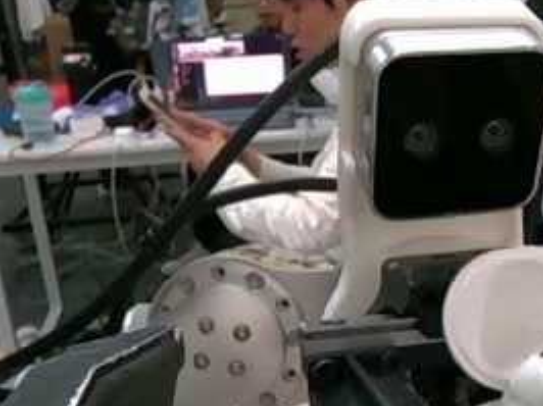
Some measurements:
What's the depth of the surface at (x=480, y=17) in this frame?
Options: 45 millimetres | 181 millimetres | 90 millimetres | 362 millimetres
181 millimetres
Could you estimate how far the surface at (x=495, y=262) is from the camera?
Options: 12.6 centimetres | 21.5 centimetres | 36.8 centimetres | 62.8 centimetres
12.6 centimetres
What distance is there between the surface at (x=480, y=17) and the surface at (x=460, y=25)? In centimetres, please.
0.5 centimetres.
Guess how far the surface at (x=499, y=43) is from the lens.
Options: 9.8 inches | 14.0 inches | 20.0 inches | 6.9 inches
6.9 inches
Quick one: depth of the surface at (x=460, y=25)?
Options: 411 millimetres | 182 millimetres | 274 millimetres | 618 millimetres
182 millimetres
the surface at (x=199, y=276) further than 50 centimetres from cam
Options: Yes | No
No
